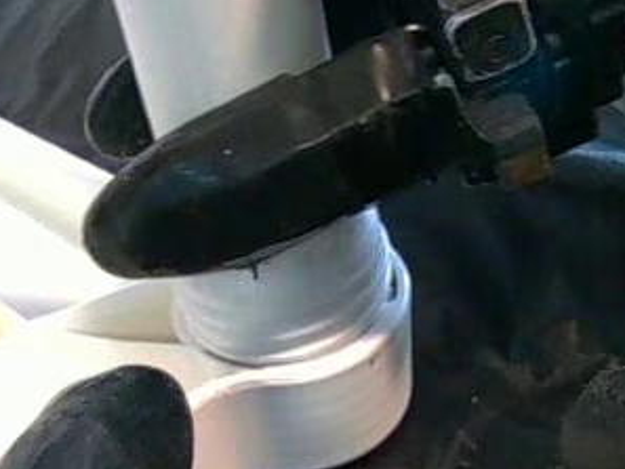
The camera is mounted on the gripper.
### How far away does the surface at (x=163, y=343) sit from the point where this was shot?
20.8 cm

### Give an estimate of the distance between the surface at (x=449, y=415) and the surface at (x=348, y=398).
3.2 cm

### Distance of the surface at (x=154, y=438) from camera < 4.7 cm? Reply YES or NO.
NO

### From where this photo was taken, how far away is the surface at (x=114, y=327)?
21.3 cm

